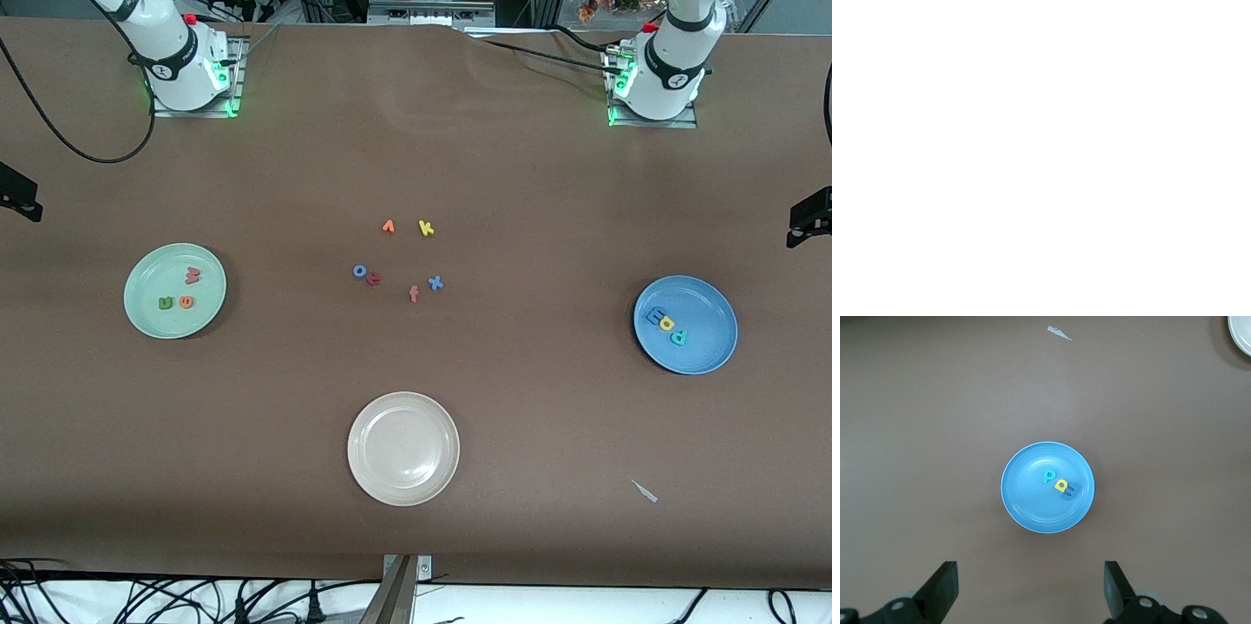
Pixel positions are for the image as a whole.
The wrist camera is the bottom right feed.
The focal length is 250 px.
Do you need to move left to be aligned with the blue plate near (1030, 506)? (yes/no)

Yes.

How far forward is the blue plate near (1030, 506), measured from the fingertips along where the gripper points? Use a full sentence.

Looking down the gripper's axis, the fingertips are behind the blue plate near (1030, 506) by 38.1 cm.

